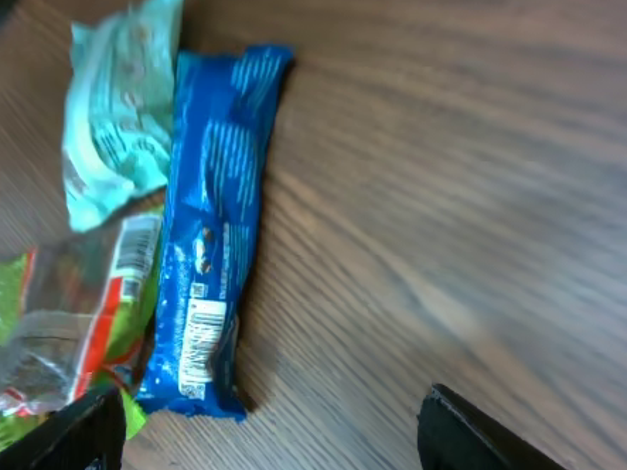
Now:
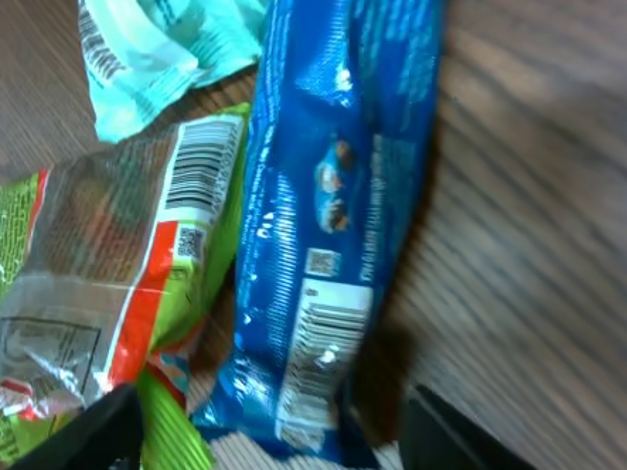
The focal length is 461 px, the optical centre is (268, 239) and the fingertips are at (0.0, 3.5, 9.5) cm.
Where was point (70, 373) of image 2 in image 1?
[60, 364]
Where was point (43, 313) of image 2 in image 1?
[42, 333]
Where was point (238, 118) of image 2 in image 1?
[159, 215]
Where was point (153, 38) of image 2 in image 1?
[107, 173]
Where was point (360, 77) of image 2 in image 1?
[214, 196]
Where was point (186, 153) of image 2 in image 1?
[128, 237]
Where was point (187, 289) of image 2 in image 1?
[129, 315]
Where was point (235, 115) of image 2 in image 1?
[157, 213]
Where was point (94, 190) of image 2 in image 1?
[69, 261]
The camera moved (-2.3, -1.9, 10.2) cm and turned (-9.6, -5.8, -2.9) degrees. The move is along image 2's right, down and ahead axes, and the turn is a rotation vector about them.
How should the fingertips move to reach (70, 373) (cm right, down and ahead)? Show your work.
Same point in image 1: (60, 364)
Lens distortion: small
Corrected for the turn = (60, 364) rotated by (9.6, 5.8, 2.9) degrees = (115, 272)
Disparity in y = 272 − 373 = -101 px
Pixels from centre = 272 − 239 = 33 px
Depth = (focal length × move down − pixels from centre × move ahead) / disparity = (461 × (-1.9) − 33 × 10.2) / (-101) = (-875.9 − 336.6) / (-101) = -1212.5 / (-101) = 12.0 cm
Right of the camera = (x − centre x) × depth / focal length = (70 − 268) × 12.0 / 461 = -5.2 cm
Down from the camera = (y − centre y) × depth / focal length = (373 − 239) × 12.0 / 461 = 3.5 cm
From the fingertips = (right, down, depth) − fingertips = (-5.2, 3.5, 12.0) − (0.0, 3.5, 9.5) = (-5.2, 0.0, 2.5) cm
Between the fingers? no
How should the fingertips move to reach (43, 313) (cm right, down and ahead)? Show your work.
Same point in image 1: (42, 333)
Lens distortion: small
Corrected for the turn = (42, 333) rotated by (9.6, 5.8, 2.9) degrees = (98, 243)
Disparity in y = 243 − 313 = -70 px
Pixels from centre = 243 − 239 = 4 px
Depth = (focal length × move down − pixels from centre × move ahead) / disparity = (461 × (-1.9) − 4 × 10.2) / (-70) = (-875.9 − 40.8) / (-70) = -916.7 / (-70) = 13.1 cm
Right of the camera = (x − centre x) × depth / focal length = (43 − 268) × 13.1 / 461 = -6.4 cm
Down from the camera = (y − centre y) × depth / focal length = (313 − 239) × 13.1 / 461 = 2.1 cm
From the fingertips = (right, down, depth) − fingertips = (-6.4, 2.1, 13.1) − (0.0, 3.5, 9.5) = (-6.4, -1.4, 3.6) cm
Between the fingers? no
